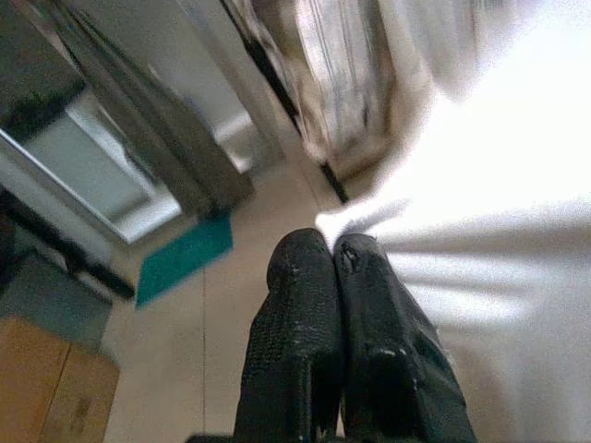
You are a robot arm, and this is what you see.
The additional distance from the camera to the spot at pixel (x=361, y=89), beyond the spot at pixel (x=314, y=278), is 514 mm.
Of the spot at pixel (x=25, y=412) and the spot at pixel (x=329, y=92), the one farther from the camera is the spot at pixel (x=25, y=412).
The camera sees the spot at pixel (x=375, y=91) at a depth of 604 mm.
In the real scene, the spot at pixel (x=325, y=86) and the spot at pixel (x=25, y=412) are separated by 978 mm, point to point.
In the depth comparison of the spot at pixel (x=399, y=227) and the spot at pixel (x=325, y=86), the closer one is the spot at pixel (x=399, y=227).
